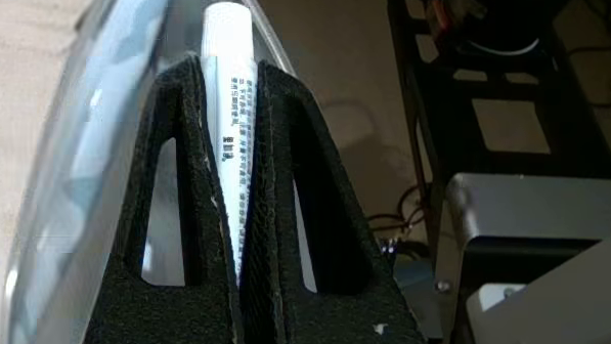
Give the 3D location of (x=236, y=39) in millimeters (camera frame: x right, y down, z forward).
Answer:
(-12, -23, 117)

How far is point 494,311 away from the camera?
0.47m

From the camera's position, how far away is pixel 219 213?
0.306ft

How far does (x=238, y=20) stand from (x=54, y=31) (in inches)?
6.76

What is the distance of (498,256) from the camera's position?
510mm

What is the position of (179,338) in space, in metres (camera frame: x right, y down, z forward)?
(-0.015, 0.019, 0.076)

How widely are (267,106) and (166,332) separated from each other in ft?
0.14

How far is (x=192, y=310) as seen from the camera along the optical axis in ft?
0.26

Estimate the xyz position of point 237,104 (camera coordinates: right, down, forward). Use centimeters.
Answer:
(-1.2, -1.1, 11.0)

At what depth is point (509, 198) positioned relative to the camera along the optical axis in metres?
0.53

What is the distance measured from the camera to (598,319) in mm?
386

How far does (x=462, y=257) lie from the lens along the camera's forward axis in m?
0.51

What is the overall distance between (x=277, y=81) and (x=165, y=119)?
2.0 cm

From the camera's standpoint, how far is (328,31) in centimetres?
141.1

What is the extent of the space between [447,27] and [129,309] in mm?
555

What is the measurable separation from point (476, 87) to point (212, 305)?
54.0 centimetres

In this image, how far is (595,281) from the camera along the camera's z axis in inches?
15.21
